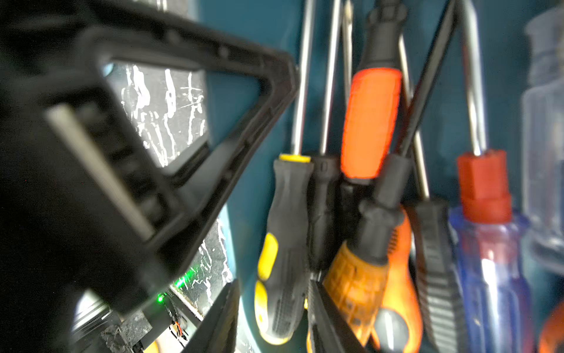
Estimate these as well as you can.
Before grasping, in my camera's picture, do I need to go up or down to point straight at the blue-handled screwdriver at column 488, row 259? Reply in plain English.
Direction: up.
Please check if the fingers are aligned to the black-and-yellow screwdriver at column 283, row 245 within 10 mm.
No.
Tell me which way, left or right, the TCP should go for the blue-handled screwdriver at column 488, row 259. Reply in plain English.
Easy: right.
